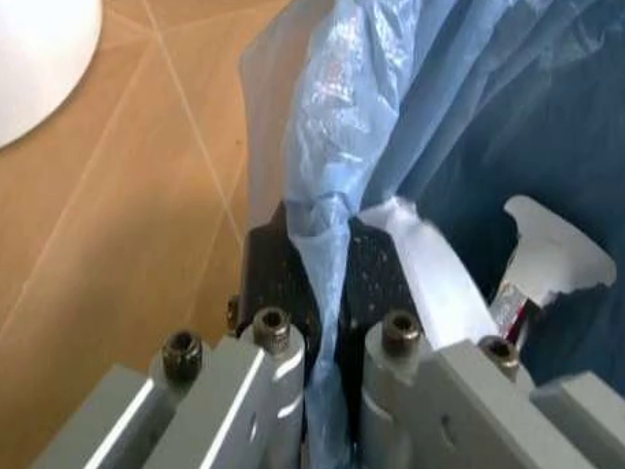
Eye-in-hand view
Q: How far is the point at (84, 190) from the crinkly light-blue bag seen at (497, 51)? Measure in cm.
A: 38.5 centimeters
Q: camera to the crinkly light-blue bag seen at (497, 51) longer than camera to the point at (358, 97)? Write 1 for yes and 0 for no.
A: 1
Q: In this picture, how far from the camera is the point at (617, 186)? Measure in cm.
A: 21.1 centimeters
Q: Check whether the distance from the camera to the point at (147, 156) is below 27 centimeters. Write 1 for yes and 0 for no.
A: 0
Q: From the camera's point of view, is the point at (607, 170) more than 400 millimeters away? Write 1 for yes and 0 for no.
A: 0
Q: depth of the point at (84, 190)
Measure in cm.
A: 41.7 centimeters
